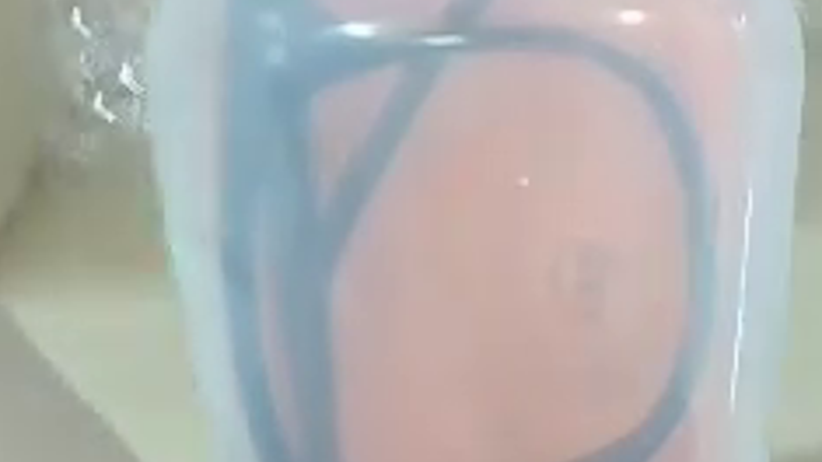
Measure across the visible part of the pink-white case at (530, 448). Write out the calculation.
Real size ≈ 5.3 cm
Edges: (218, 448), (764, 448)
Apparent size = 764 − 218 = 546 px
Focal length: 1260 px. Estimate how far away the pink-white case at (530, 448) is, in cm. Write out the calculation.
Distance = focal length × real size / apparent size = 1260 × 5.3 / 546 = 12.2 cm
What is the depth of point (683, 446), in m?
0.118
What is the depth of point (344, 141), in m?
0.107
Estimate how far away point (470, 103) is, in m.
0.106
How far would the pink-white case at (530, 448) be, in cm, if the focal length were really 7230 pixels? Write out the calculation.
Distance = focal length × real size / apparent size = 7230 × 5.3 / 546 = 70.2 cm
